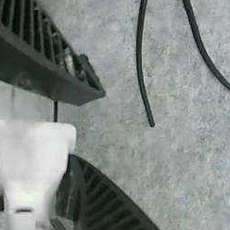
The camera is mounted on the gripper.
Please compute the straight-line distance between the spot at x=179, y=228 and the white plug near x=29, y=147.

Close to 23.3 centimetres.

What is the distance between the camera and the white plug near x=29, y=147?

11.6 centimetres or so.

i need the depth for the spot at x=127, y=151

Looks like 28.7 centimetres.

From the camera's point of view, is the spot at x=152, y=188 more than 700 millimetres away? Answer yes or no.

no

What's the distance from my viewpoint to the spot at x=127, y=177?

Approximately 29.1 centimetres.

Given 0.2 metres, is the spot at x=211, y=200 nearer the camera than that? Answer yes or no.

no

